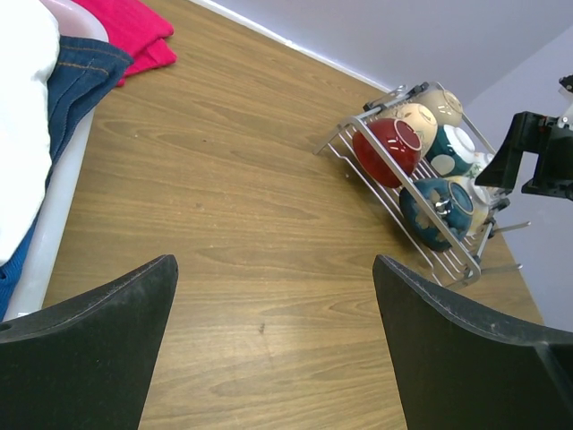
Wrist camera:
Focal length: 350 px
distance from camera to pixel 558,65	80.8 cm.
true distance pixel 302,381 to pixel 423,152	44.7 cm.
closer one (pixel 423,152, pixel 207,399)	Pixel 207,399.
